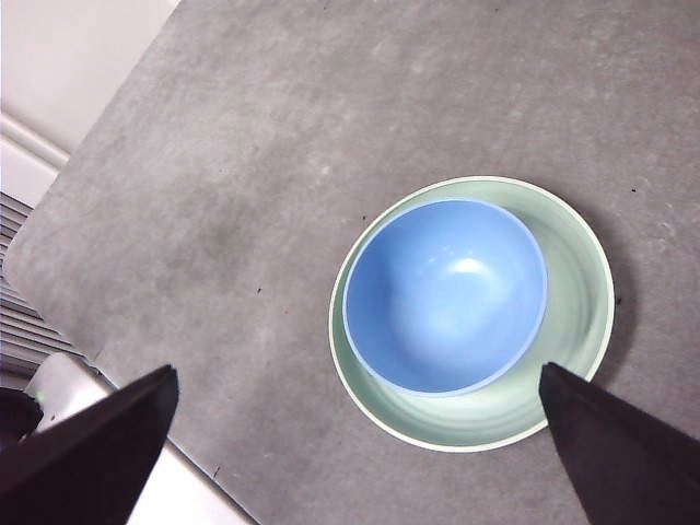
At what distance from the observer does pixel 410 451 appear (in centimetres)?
34.1

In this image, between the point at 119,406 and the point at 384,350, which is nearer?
the point at 119,406

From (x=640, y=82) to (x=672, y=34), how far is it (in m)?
0.05

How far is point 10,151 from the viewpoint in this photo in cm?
111.4

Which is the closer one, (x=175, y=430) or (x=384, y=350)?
(x=384, y=350)

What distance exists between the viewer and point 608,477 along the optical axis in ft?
0.31

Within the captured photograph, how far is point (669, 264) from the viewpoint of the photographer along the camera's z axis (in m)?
0.32

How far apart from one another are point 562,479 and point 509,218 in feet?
0.53

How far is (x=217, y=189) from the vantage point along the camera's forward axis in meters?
0.56

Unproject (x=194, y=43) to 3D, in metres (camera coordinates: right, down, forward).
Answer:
(-0.241, -0.319, 0.724)

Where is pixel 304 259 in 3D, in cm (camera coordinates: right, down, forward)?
(-5.0, -0.1, 45.3)

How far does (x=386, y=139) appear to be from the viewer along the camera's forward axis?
1.544 ft

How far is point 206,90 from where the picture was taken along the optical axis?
2.147 ft

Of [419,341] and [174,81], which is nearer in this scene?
[419,341]

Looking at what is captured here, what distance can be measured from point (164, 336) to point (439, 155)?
319 mm

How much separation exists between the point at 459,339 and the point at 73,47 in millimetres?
1127

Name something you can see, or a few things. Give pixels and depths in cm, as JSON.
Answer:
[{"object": "bowl", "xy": [446, 295], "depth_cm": 37.5}, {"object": "plate", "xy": [574, 263], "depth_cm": 34.1}]

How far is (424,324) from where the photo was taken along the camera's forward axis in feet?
1.21
